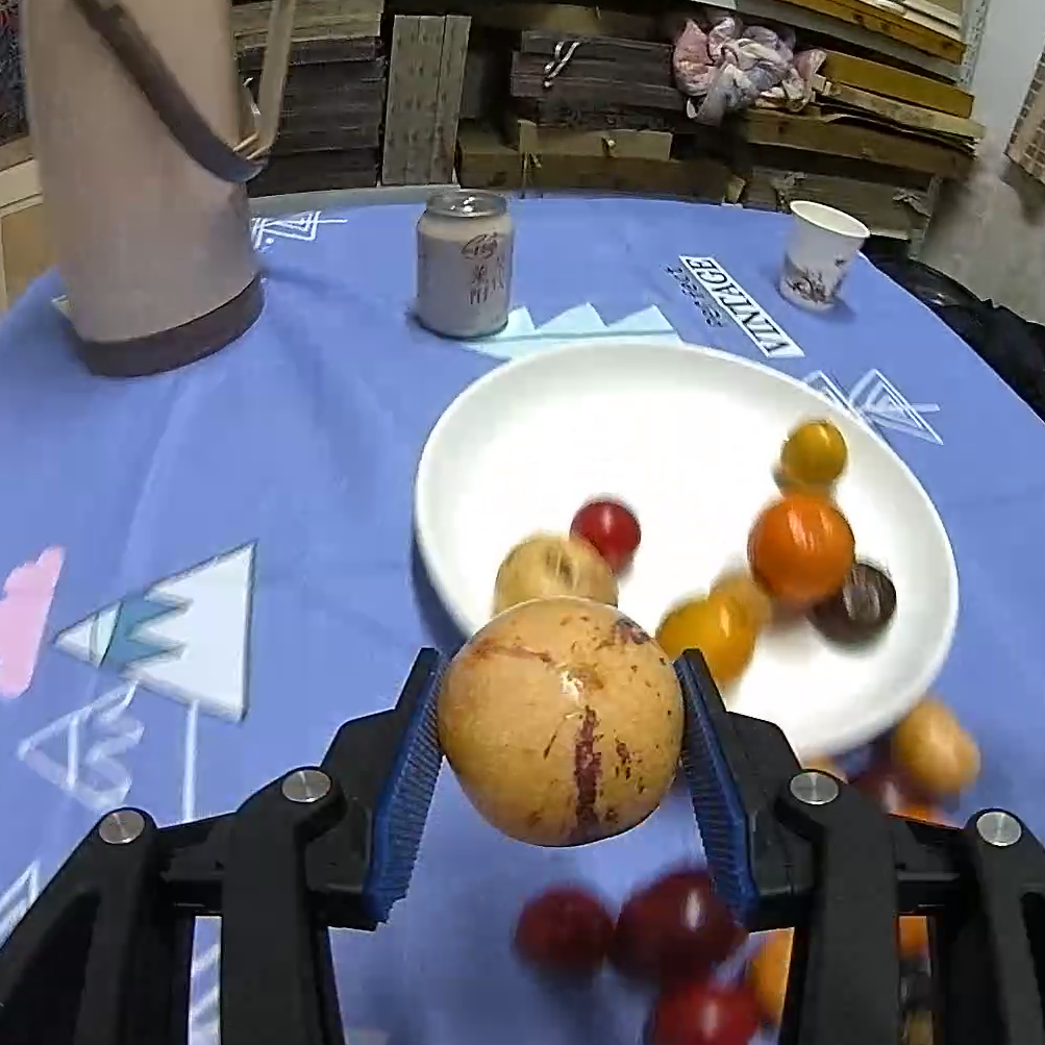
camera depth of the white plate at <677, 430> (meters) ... 0.359
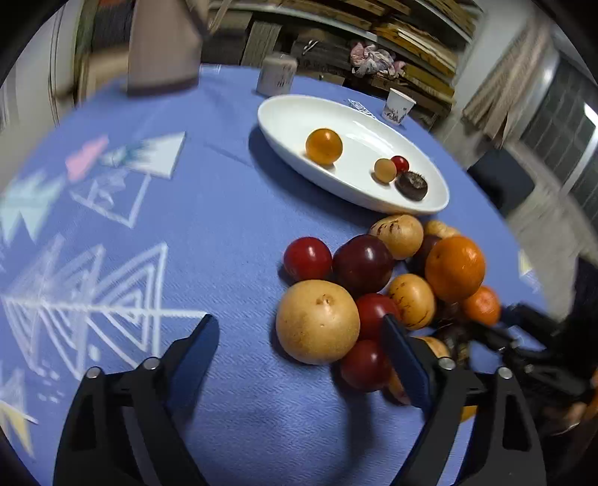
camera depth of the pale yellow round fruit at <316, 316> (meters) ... 0.103
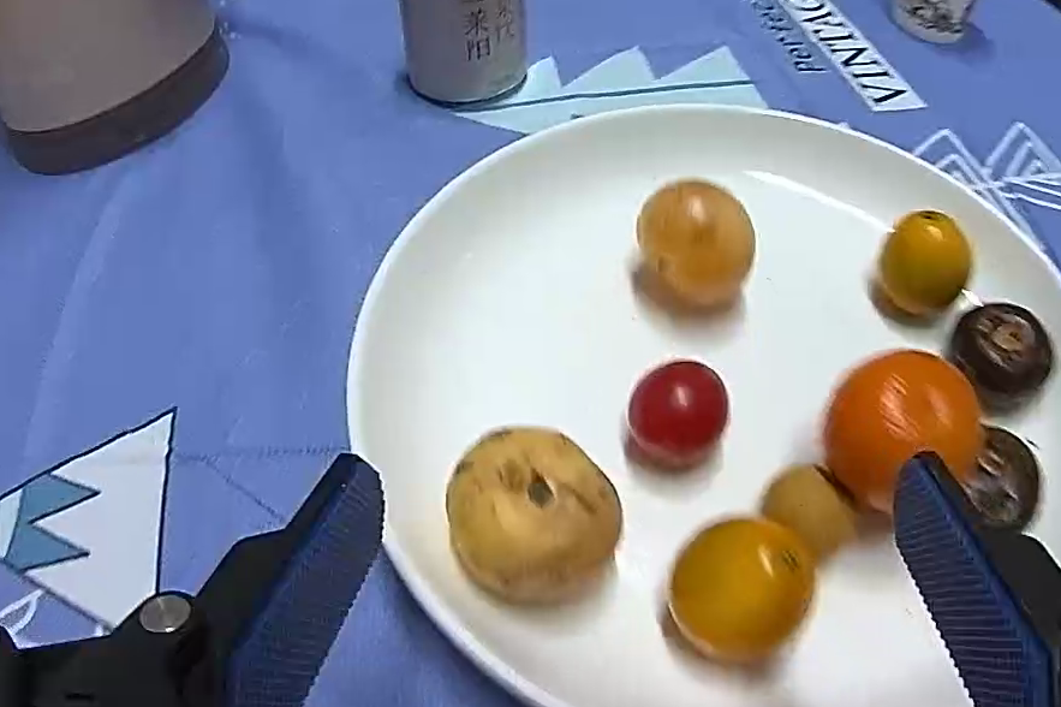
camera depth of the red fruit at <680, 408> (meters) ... 0.211
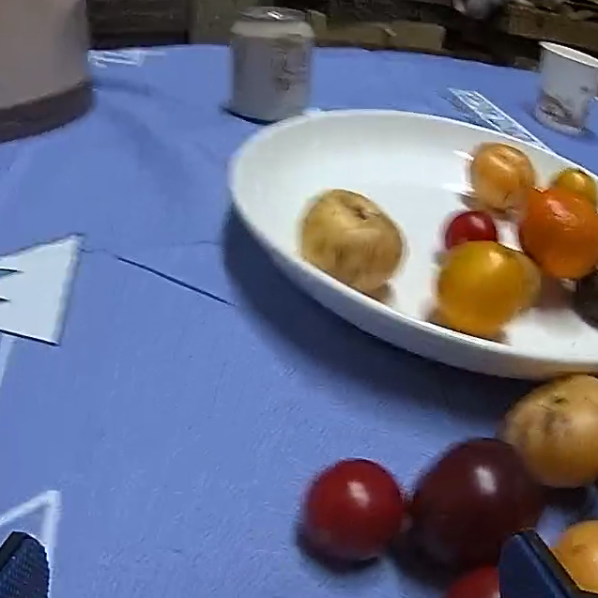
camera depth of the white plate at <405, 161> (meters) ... 0.359
